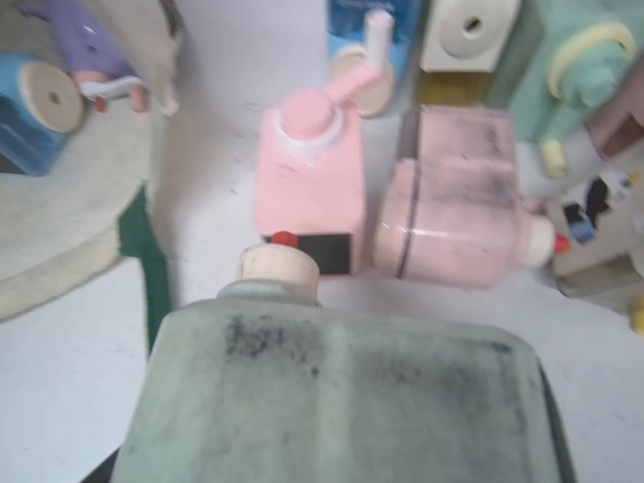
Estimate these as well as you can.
Question: How much distance separates the camera from the pale green pencil sharpener near (346, 414)? (in meters) Return JSON.
Answer: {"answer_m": 0.054}

Question: Depth to point (511, 142), please. (in meters) Return JSON.
Answer: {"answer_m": 0.182}

Question: I need to know: is point (631, 270) nearer the camera than point (96, 194) is? Return JSON.
Answer: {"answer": true}

